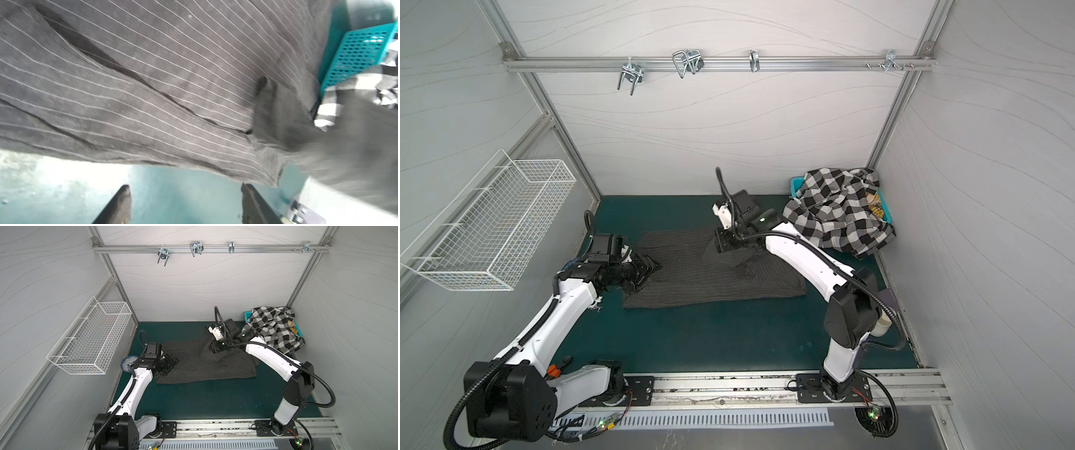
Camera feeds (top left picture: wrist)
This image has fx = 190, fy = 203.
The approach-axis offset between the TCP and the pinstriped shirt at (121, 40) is 0.123 m.
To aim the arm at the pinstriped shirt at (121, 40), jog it 0.059 m left and 0.044 m up.
